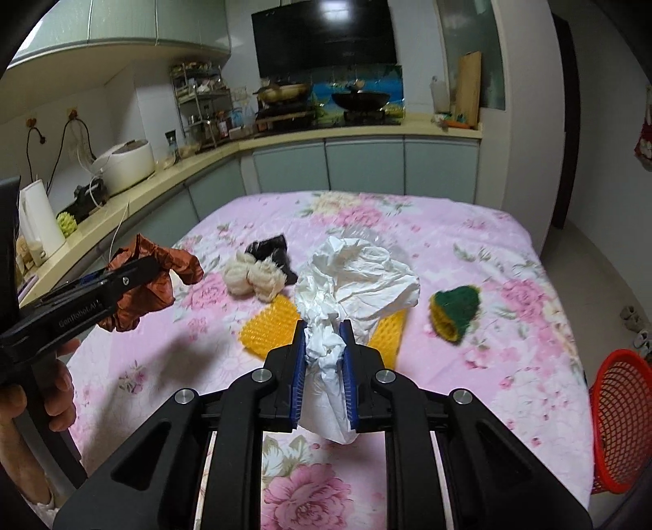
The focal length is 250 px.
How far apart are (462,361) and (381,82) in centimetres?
163.8

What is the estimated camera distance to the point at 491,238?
0.336 meters

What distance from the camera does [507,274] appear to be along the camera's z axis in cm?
26.6

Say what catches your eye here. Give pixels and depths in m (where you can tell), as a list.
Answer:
- flowered cloth (468, 244): 0.328 m
- red mesh basket (619, 420)
- white plastic bag (350, 281): 0.142 m
- green-yellow sponge (454, 312): 0.204 m

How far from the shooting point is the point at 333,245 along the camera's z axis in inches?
5.52

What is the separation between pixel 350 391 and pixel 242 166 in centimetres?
128.6

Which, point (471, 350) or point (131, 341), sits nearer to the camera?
point (471, 350)

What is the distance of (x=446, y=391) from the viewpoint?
6.79 inches

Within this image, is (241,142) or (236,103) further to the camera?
(236,103)

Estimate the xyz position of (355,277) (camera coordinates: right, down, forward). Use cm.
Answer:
(1.8, 0.6, 14.1)

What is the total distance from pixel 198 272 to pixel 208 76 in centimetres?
165.9

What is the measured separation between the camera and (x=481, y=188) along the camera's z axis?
0.981m

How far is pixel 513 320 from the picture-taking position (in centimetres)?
20.7

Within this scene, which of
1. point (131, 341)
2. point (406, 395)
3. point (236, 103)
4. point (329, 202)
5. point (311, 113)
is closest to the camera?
point (406, 395)

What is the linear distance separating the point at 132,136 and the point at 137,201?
636mm

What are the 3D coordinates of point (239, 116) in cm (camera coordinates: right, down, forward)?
(-54.9, -98.9, 135.9)

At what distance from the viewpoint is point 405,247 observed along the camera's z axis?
0.343 metres

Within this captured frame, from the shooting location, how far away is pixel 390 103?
1303mm
